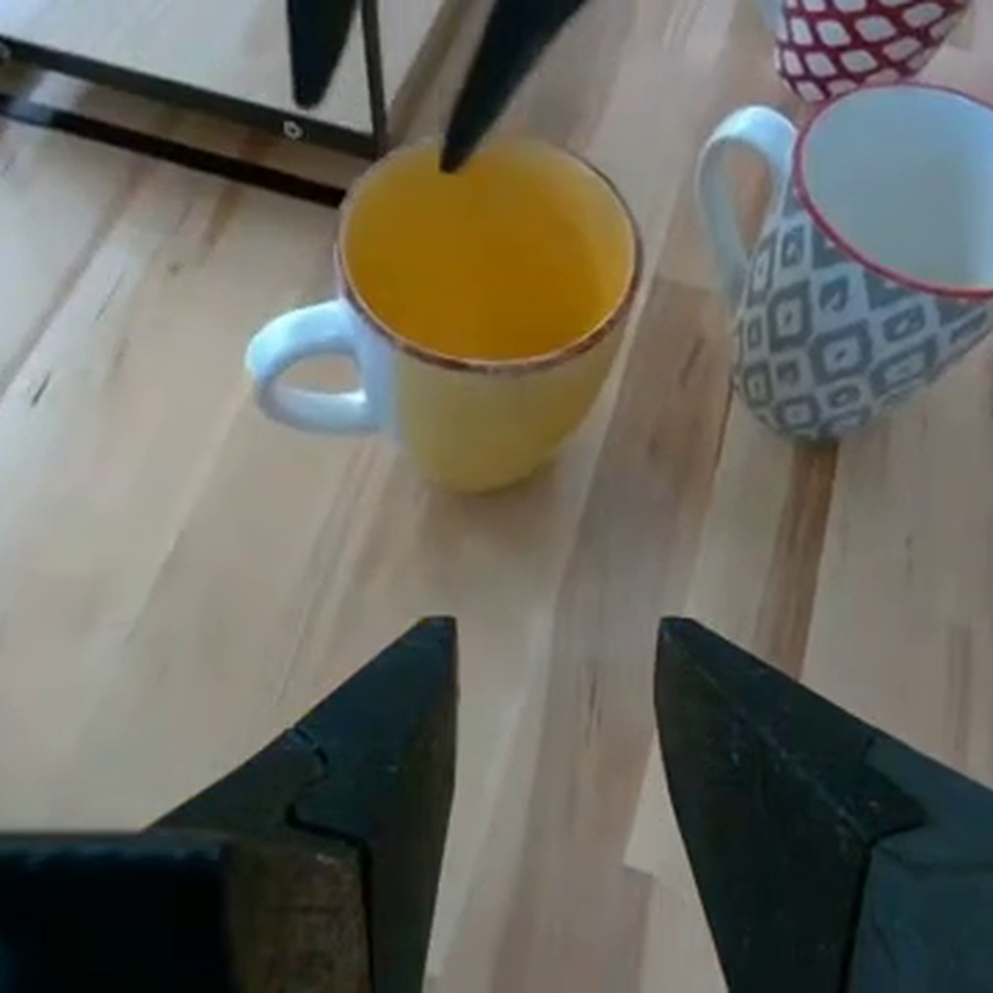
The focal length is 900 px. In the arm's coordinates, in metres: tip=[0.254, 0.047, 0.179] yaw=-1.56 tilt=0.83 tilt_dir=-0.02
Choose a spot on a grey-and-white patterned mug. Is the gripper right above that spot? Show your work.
Grey-and-white patterned mug: pixel (914, 230)
Where the gripper would land: (506, 847)
Error right in the picture ≈ 0.139 m
Error up in the picture ≈ 0.191 m
Picture right, in the arm's axes = (cos(yaw), sin(yaw)) = (cos(-1.56), sin(-1.56)) = (0.011, -1.000)
Picture up, in the arm's axes = (-sin(yaw), cos(yaw)) = (1.000, 0.011)
Move = error right * picture right + error up * picture up = 0.139 * (0.011, -1.000) + 0.191 * (1.000, 0.011) = (0.193, -0.137) m
Goal = tip + move = (0.254, 0.047) + (0.193, -0.137) = (0.447, -0.090) m
Distance to move = sqrt(0.193^2 + (-0.137)^2) = 0.237 m
Lined up (within 0.02 m)? 0.237 >= 0.02, so no
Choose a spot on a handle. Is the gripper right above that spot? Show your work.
Handle: pixel (754, 128)
Where the gripper would land: (506, 847)
Error right in the picture ≈ 0.076 m
Error up in the picture ≈ 0.203 m
Picture right, in the arm's axes = (cos(yaw), sin(yaw)) = (cos(-1.56), sin(-1.56)) = (0.011, -1.000)
Picture up, in the arm's axes = (-sin(yaw), cos(yaw)) = (1.000, 0.011)
Move = error right * picture right + error up * picture up = 0.076 * (0.011, -1.000) + 0.203 * (1.000, 0.011) = (0.204, -0.074) m
Goal = tip + move = (0.254, 0.047) + (0.204, -0.074) = (0.458, -0.027) m
Distance to move = sqrt(0.204^2 + (-0.074)^2) = 0.217 m
Lined up (within 0.02 m)? 0.217 >= 0.02, so no
